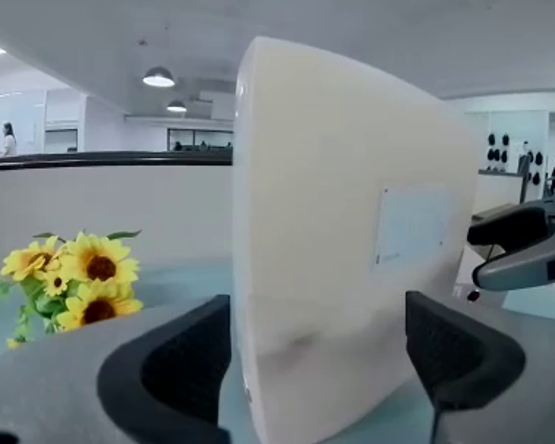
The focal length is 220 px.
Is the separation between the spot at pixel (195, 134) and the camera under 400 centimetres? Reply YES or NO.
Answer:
NO
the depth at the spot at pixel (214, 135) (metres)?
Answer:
6.469 metres
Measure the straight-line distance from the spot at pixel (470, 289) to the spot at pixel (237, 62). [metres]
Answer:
5.972 metres
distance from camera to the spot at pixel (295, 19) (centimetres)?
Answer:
287.1 centimetres
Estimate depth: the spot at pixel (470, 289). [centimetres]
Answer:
32.2 centimetres
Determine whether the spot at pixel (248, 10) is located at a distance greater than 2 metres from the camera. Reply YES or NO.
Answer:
YES
